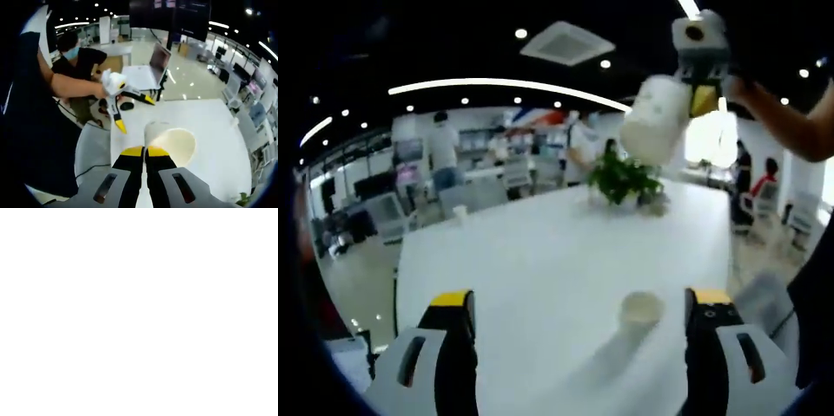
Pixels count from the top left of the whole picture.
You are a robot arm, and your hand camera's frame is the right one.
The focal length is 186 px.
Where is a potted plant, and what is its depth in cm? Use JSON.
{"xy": [626, 179], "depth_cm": 82.8}
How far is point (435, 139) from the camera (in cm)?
166.9
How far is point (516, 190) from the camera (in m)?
3.246
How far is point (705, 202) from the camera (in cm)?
111.6
